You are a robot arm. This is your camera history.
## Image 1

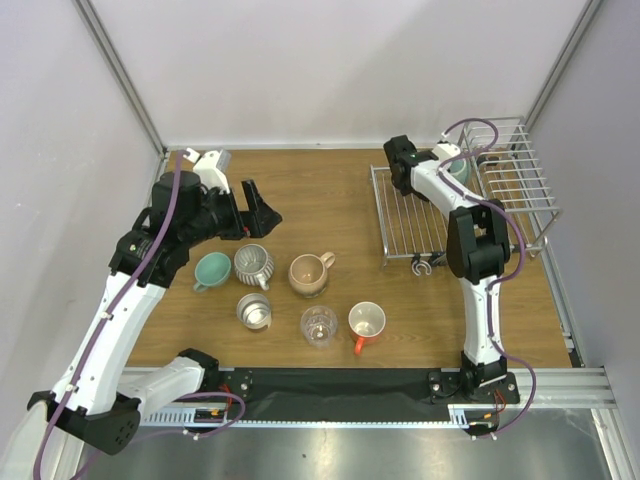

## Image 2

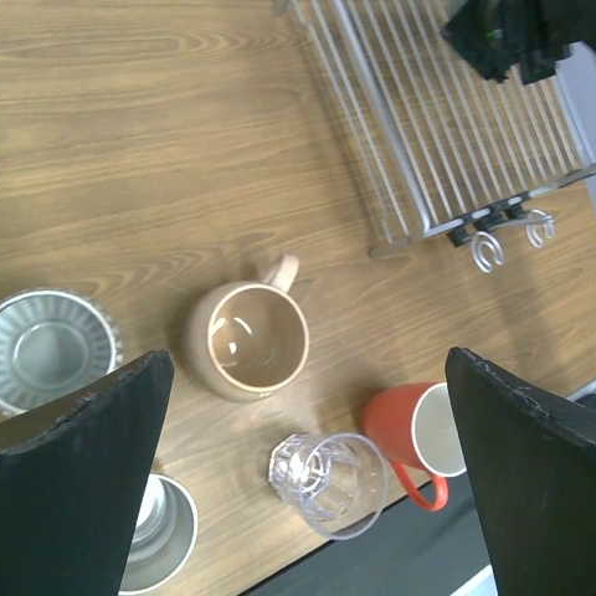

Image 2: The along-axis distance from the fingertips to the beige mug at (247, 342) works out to 17.5 cm.
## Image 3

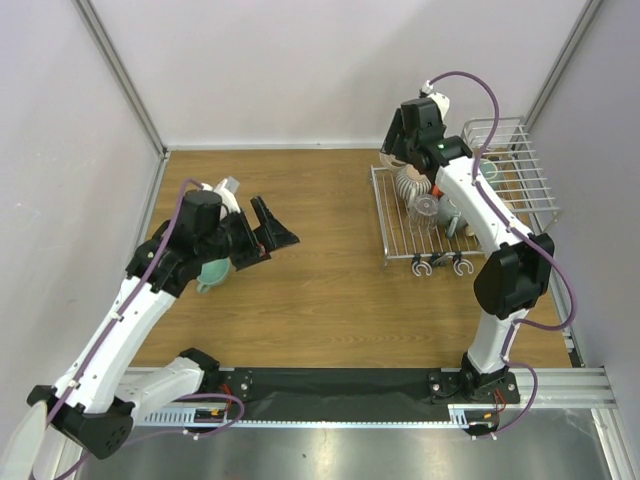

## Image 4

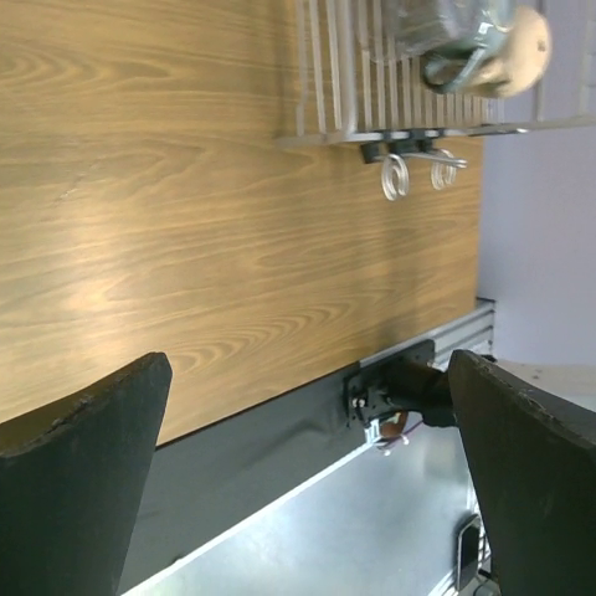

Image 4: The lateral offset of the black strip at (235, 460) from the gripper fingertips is 7.4 cm to the left.
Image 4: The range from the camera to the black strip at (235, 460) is 48.5 cm.
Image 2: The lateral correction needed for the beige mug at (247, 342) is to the left.
